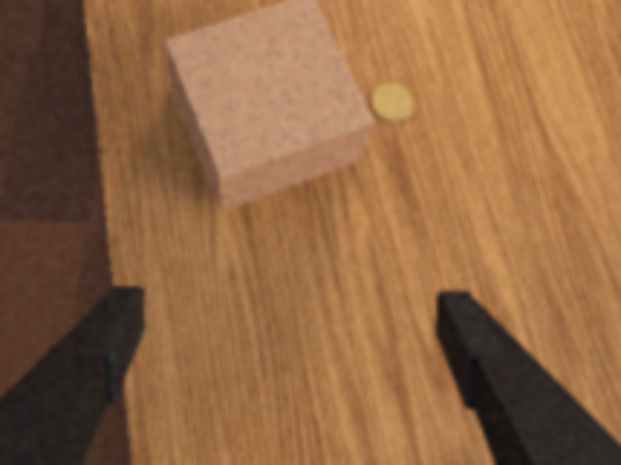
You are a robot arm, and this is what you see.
Q1. For this image, determine the depth of the box at (267,99). Answer in inches. Tell me briefly.
A1. 13.8 in from the camera.

Q2. What is the distance between the camera and the coin at (391,102)? Answer in inches. Tell me briefly.
A2. It's 16.3 in away.

Q3. depth of the spot at (264,431)
Answer in inches. Tell me briefly.
A3. I'd say 14.4 in.

Q4. Let me know the depth of the spot at (235,189). Answer in inches. Tell me briefly.
A4. Maybe 14.2 in.

Q5. Where along the depth axis is the spot at (541,220), counting from the camera? Answer in inches. Tell me briefly.
A5. Somewhere near 16.0 in.

Q6. Give the 3D distance separating the box at (267,99) and the coin at (391,102). Answer in inches. Tell me briefly.
A6. 3.7 in or so.

Q7. Estimate the camera's range to the spot at (322,119). Answer in inches. Tell me briefly.
A7. Its depth is about 13.8 in.

Q8. What's the distance between the spot at (322,119) and the spot at (541,220)? Answer in inches. Tell me briefly.
A8. Close to 5.5 in.

